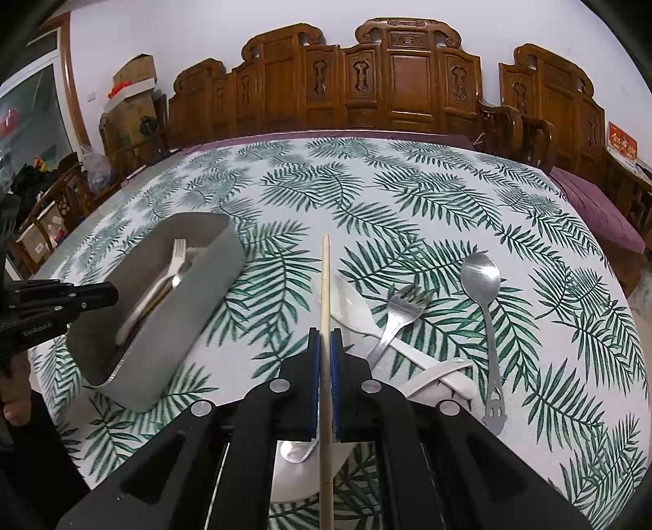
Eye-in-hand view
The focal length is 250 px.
Relative to the camera, is the point at (339,433) nearer than the point at (408,263)? -> Yes
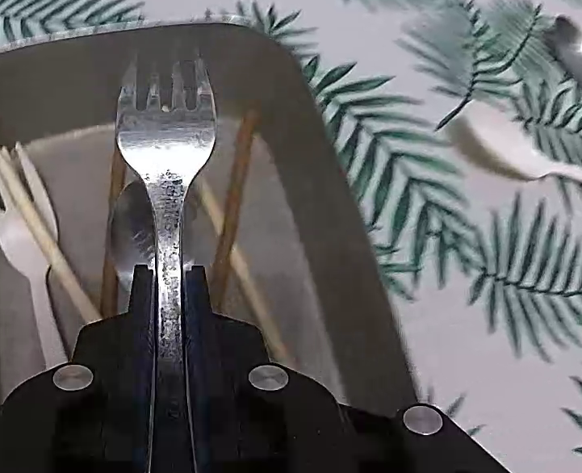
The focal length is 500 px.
Relative to the camera, is the point at (365,144) nearer than the point at (17,176)? -> No
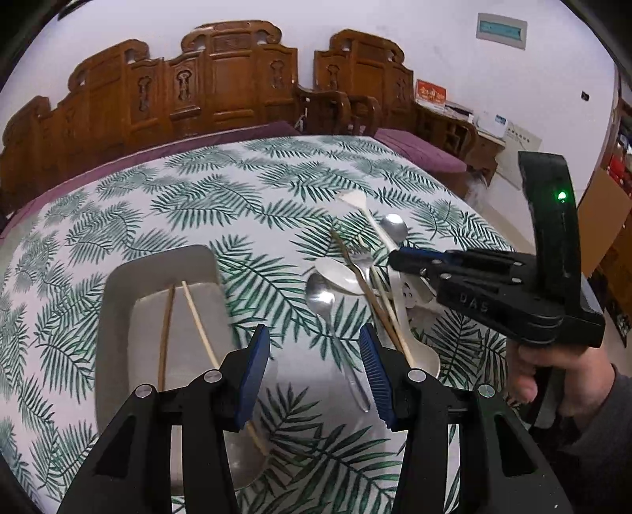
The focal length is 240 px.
Relative to the camera, is the point at (111,228) nearer than the point at (491,332)? -> No
